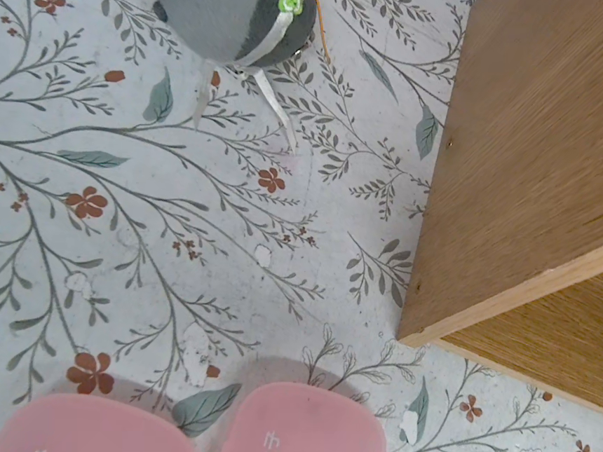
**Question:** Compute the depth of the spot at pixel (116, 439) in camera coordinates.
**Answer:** 19.4 centimetres.

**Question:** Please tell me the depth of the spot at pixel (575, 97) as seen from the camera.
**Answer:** 17.0 centimetres.

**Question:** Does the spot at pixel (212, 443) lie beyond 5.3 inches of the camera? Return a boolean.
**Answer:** True

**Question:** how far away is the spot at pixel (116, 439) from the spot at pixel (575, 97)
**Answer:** 21.8 centimetres.

